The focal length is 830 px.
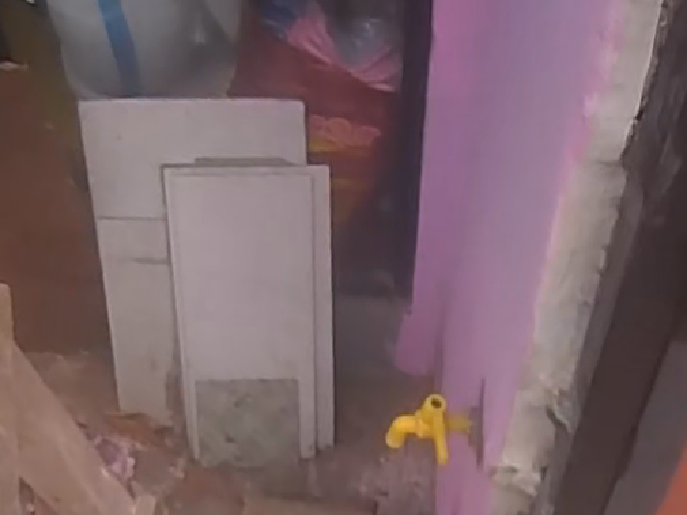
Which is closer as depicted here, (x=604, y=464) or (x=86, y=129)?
(x=604, y=464)

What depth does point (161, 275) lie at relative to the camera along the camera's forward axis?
1.611 m

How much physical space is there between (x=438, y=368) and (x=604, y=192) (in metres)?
1.282

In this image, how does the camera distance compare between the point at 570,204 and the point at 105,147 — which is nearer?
the point at 570,204

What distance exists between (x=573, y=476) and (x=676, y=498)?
3.62 inches

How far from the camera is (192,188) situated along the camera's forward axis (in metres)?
1.465

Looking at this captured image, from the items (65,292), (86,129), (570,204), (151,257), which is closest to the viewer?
(570,204)

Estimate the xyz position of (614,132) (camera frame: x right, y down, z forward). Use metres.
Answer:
(0.132, -0.061, 0.407)

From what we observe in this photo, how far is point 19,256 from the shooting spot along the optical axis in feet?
5.678

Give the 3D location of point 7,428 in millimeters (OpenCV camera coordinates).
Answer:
(-289, 147, 707)

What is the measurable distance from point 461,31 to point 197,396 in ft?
2.857

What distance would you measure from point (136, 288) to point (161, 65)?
2.185ft

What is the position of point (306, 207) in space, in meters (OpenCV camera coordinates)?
(-0.066, -0.091, 1.493)

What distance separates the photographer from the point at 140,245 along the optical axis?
1587 mm

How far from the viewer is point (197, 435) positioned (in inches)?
65.92

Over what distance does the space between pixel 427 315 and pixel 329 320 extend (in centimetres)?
20.1

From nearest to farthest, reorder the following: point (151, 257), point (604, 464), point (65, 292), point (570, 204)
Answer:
point (570, 204)
point (604, 464)
point (151, 257)
point (65, 292)

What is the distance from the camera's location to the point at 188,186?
1.462m

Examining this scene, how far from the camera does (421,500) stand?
5.397 feet

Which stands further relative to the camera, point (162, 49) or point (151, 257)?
point (162, 49)

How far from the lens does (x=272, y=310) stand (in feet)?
5.222

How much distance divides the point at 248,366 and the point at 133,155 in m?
0.466

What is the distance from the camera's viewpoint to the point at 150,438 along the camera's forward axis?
171.9cm
